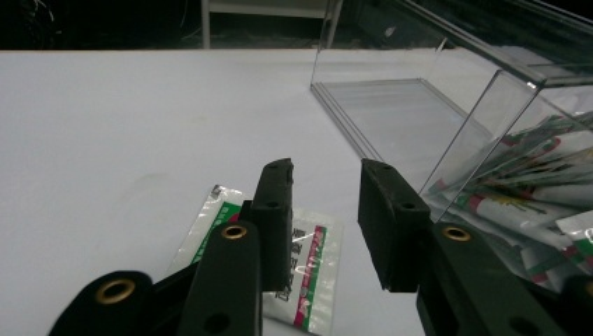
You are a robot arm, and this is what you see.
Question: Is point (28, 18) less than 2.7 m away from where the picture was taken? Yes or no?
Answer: yes

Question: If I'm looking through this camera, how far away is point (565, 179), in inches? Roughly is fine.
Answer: roughly 6 in

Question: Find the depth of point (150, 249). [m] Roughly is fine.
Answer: roughly 0.16 m

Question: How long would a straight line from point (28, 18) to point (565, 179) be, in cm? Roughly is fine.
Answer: roughly 152 cm

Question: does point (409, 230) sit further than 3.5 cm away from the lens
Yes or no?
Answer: yes

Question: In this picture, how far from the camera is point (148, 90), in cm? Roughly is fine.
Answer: roughly 26 cm

